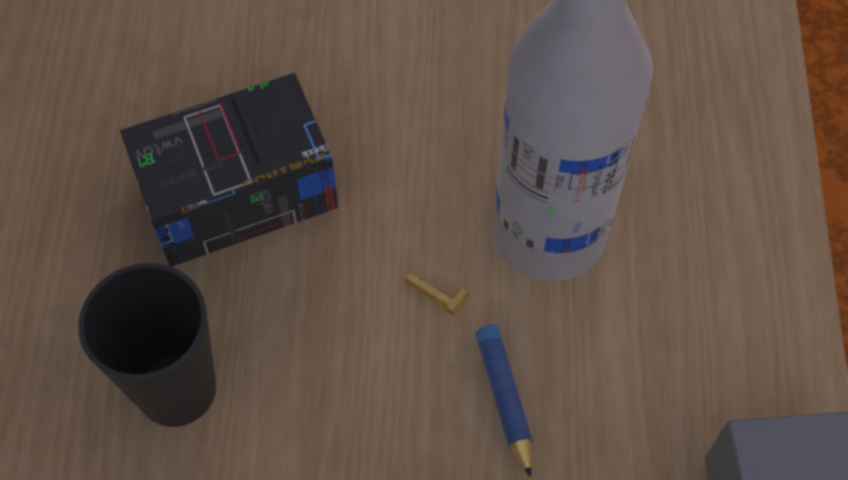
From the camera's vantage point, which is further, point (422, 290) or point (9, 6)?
point (9, 6)

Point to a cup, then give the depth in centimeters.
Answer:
(150, 338), 75.3 centimeters

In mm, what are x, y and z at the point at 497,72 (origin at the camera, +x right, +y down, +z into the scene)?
(52, -119, 882)

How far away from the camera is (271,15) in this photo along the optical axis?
0.906 meters

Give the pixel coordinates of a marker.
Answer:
(506, 394)

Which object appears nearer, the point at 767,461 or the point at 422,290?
the point at 767,461

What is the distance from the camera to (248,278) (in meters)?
0.807

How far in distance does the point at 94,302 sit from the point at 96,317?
0.011 m

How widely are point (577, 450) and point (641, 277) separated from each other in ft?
0.414

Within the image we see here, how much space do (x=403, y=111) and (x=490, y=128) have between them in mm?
62

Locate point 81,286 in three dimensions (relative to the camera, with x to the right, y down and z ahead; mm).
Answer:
(-222, 30, 804)

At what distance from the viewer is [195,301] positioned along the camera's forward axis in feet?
2.285

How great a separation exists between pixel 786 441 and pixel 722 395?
0.293ft

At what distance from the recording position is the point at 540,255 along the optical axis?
0.776m

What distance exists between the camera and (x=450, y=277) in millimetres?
807

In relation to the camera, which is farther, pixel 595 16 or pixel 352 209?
pixel 352 209

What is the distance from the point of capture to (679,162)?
848 mm

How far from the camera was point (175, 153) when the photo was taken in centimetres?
77.4

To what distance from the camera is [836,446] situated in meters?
0.681
